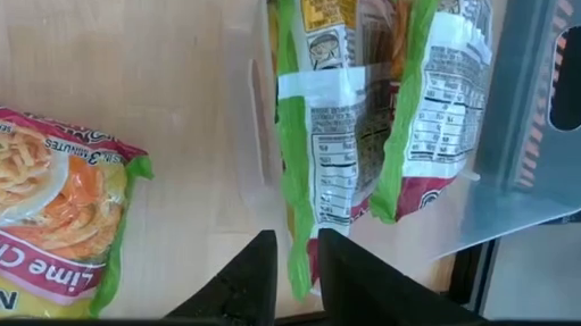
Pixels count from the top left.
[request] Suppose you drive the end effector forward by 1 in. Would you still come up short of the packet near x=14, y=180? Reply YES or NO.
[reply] YES.
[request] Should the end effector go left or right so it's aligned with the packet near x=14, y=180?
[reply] I'm going with left.
